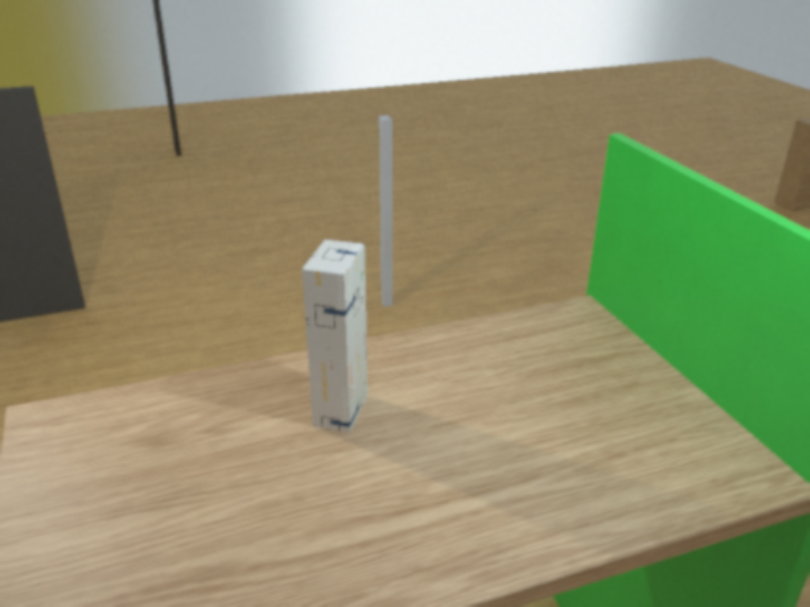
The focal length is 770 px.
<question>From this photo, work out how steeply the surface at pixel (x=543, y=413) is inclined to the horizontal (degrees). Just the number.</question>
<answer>0</answer>
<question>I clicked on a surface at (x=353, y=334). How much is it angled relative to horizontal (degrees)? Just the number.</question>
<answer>90</answer>
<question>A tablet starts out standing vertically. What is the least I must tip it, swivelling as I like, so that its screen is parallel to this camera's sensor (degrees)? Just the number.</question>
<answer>30</answer>
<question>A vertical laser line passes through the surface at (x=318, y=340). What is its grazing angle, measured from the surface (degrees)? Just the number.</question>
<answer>0</answer>
